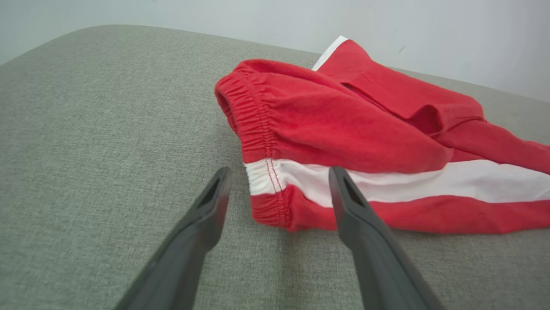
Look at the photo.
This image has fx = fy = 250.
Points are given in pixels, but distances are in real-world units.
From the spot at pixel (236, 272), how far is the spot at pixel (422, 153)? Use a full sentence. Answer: From the spot at pixel (236, 272) to the spot at pixel (422, 153) it is 5.3 inches.
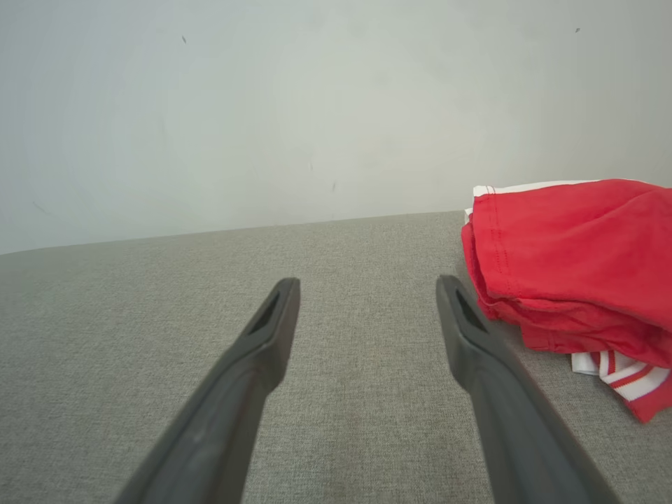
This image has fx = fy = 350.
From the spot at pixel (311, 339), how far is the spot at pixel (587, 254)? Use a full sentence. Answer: From the spot at pixel (311, 339) to the spot at pixel (587, 254) it is 7.2 inches.
